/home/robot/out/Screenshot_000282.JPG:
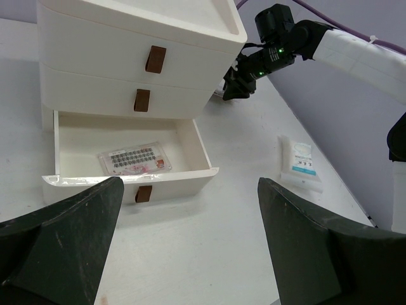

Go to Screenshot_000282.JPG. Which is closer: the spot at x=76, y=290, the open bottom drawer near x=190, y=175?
spot at x=76, y=290
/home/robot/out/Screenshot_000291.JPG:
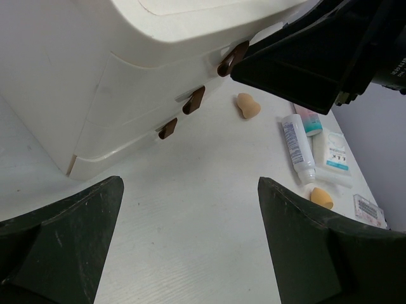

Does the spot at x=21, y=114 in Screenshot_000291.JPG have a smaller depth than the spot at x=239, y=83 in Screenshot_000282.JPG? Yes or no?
Yes
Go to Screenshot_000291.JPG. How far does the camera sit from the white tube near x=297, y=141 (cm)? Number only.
53.8
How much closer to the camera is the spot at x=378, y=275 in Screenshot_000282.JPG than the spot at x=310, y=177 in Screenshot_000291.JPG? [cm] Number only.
46.6
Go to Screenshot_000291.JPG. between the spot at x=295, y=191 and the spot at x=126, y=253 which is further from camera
spot at x=295, y=191
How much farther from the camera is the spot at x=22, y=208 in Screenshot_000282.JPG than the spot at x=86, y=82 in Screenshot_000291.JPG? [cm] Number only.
17.9
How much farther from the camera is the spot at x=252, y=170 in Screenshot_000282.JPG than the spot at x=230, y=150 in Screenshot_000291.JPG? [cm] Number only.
11.8
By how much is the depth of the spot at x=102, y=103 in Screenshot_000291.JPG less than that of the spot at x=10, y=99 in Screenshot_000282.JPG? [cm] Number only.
25.4
